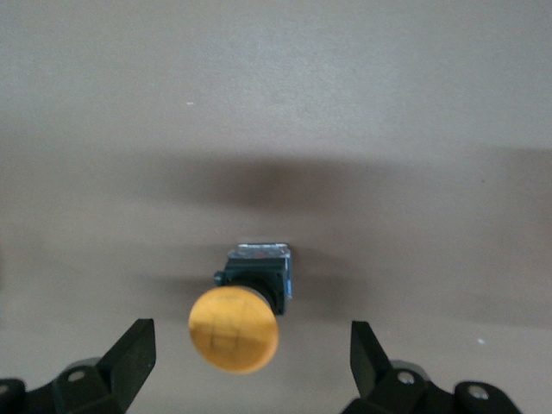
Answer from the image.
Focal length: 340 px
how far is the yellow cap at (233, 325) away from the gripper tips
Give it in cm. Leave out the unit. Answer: 3.1
